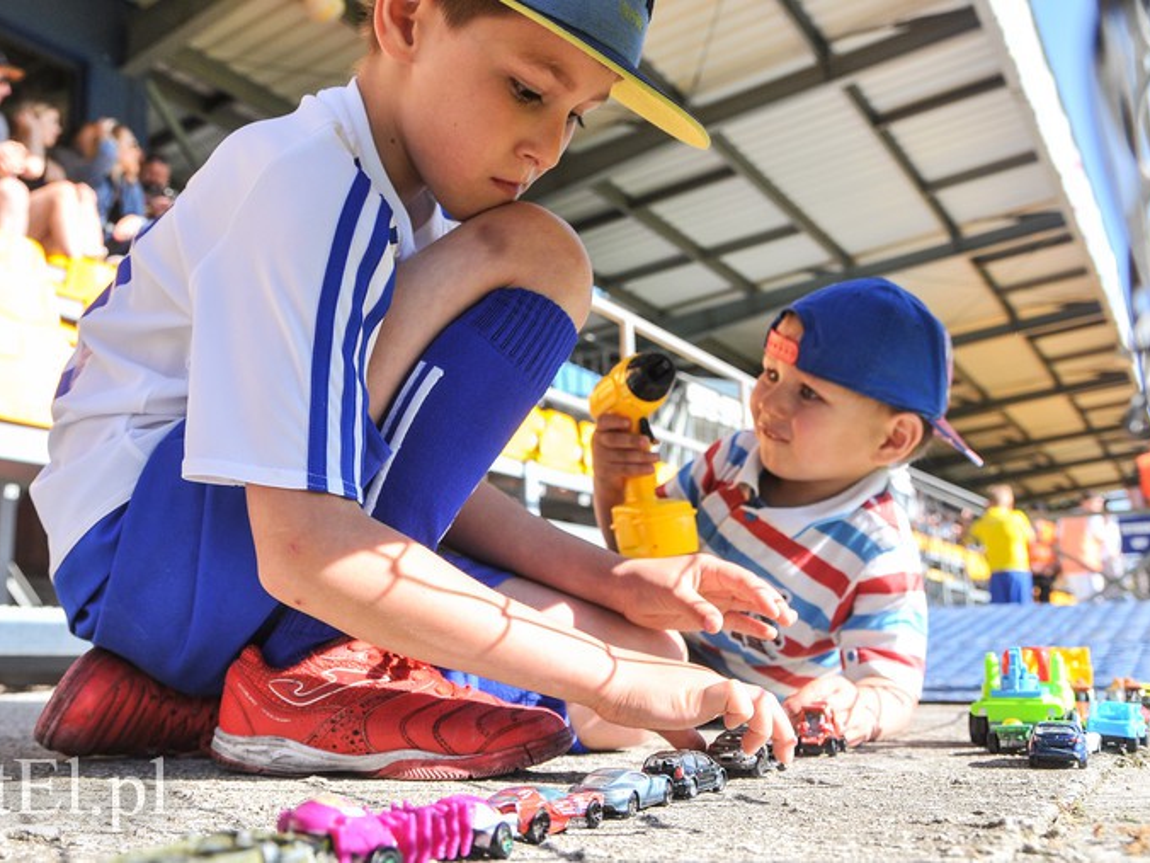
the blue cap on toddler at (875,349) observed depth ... 128.3 centimetres.
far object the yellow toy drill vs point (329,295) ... The yellow toy drill.
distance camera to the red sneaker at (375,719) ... 87.7 centimetres.
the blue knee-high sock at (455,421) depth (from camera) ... 89.1 centimetres.
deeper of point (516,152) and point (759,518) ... Point (759,518).
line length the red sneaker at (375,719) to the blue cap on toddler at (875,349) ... 62.5 centimetres.
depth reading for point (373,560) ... 76.4 centimetres.
